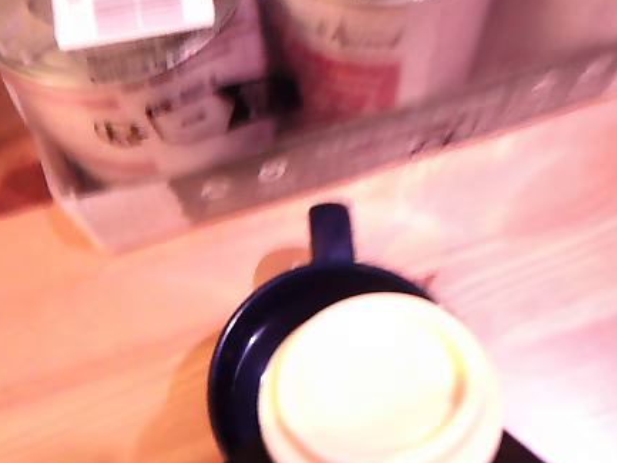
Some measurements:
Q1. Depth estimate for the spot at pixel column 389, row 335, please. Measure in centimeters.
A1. 9

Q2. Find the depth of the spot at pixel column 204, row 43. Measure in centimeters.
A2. 21

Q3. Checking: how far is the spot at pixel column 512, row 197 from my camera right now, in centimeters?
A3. 31

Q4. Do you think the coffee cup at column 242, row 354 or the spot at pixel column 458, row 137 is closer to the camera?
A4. coffee cup at column 242, row 354

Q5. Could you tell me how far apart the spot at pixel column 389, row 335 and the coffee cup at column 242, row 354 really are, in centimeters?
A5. 12

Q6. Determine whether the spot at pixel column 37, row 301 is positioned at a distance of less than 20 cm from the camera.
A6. no

